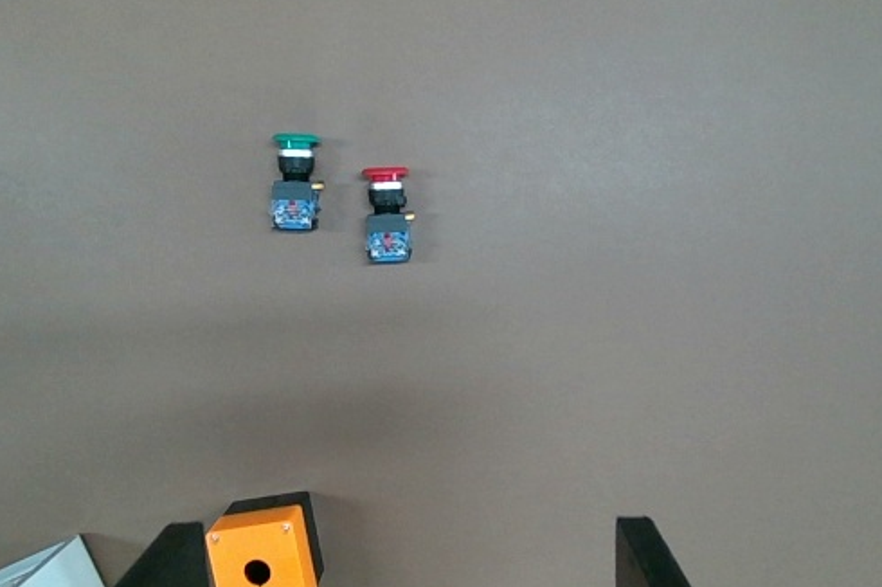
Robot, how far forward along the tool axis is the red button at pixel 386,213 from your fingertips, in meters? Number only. 0.42
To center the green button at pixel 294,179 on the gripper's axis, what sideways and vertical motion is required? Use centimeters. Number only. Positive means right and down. -12, -9
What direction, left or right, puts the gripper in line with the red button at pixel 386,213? left
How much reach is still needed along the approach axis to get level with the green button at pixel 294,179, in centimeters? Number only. 42
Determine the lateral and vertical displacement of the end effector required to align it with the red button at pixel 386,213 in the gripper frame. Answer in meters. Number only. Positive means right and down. -0.04, -0.07
